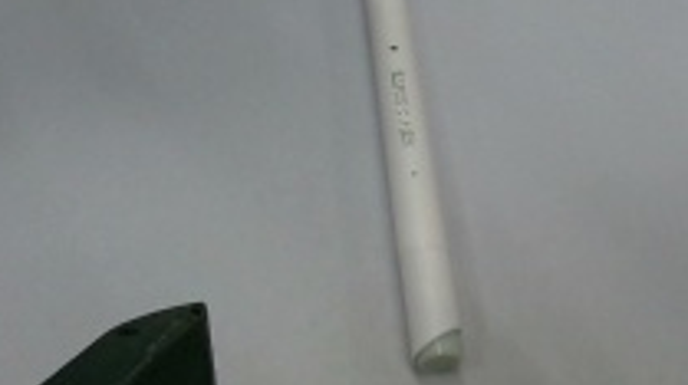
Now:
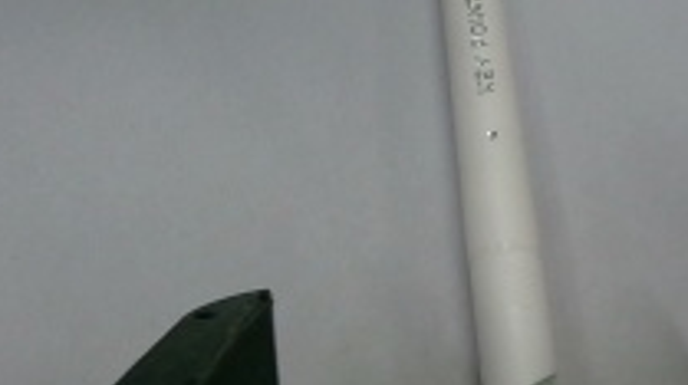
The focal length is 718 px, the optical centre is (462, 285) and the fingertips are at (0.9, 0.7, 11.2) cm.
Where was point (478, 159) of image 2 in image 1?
[403, 190]
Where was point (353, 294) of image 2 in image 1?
[317, 288]
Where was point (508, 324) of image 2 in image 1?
[425, 297]
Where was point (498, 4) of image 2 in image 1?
[416, 83]
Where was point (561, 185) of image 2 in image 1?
[464, 207]
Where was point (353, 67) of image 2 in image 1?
[312, 132]
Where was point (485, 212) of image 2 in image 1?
[409, 225]
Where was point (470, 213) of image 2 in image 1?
[399, 227]
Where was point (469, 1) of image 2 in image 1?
[395, 83]
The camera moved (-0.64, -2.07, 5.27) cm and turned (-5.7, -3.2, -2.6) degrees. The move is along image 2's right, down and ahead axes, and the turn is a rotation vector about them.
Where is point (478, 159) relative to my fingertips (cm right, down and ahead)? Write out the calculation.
Match in image 1: (403, 190)
Lens distortion: small
Corrected for the turn = (403, 190) rotated by (5.7, 3.2, 2.6) degrees = (449, 115)
Shift in y = 115 − 159 = -44 px
Pixels from centre = 115 − 285 = -170 px
Depth = (focal length × move down − pixels from centre × move ahead) ÷ shift = (718 × (-2.07) − (-170) × 5.27) ÷ (-44) = (-1486.26 − (-895.9)) ÷ (-44) = -590.36 ÷ (-44) = 13.4 cm
Right of the camera = (x − centre x) × depth ÷ focal length = (478 − 462) × 13.4 ÷ 718 = 0.3 cm
Down from the camera = (y − centre y) × depth ÷ focal length = (159 − 285) × 13.4 ÷ 718 = -2.4 cm
From the fingertips = (right, down, depth) − fingertips = (0.3, -2.4, 13.4) − (0.9, 0.7, 11.2) = (-0.6, -3.1, 2.2) cm
Between the fingers? no
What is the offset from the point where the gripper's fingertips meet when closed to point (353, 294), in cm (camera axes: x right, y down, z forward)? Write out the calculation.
Match in image 1: (317, 288)
Lens distortion: small
Corrected for the turn = (317, 288) rotated by (5.7, 3.2, 2.6) degrees = (359, 211)
Shift in y = 211 − 294 = -83 px
Pixels from centre = 211 − 285 = -74 px
Depth = (focal length × move down − pixels from centre × move ahead) ÷ shift = (718 × (-2.07) − (-74) × 5.27) ÷ (-83) = (-1486.26 − (-389.98)) ÷ (-83) = -1096.28 ÷ (-83) = 13.2 cm
Right of the camera = (x − centre x) × depth ÷ focal length = (353 − 462) × 13.2 ÷ 718 = -2.0 cm
Down from the camera = (y − centre y) × depth ÷ focal length = (294 − 285) × 13.2 ÷ 718 = 0.2 cm
From the fingertips = (right, down, depth) − fingertips = (-2.0, 0.2, 13.2) − (0.9, 0.7, 11.2) = (-2.9, -0.5, 2.0) cm
Between the fingers? no
